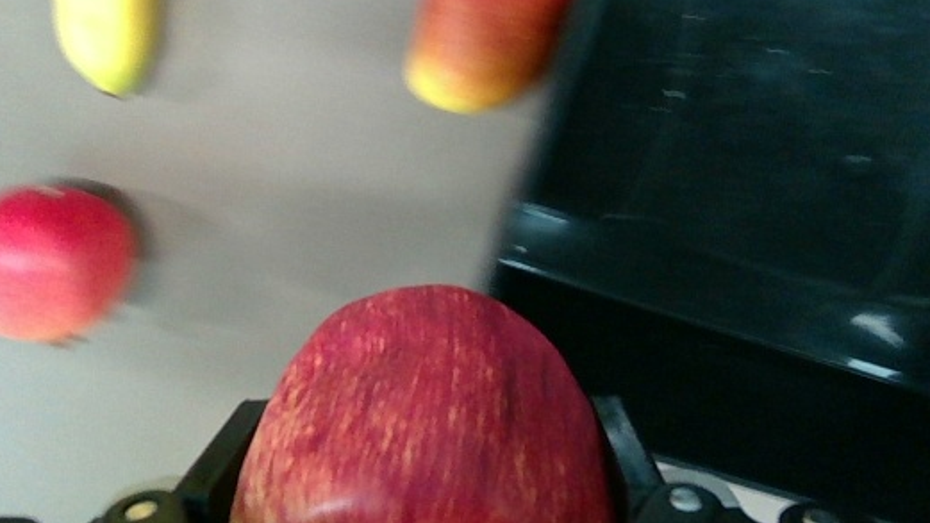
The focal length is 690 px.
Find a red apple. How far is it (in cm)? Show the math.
Location: (38, 261)
Opposite edges: (41, 186), (41, 340)
Size in the image = 340 - 186 = 154 px
True size: about 7.5 cm
Depth = focal length * true size / size in the image = 690 * 7.5 / 154 = 33.6 cm
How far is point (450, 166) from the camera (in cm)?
34.9
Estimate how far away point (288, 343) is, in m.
0.403
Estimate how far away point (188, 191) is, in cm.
36.7
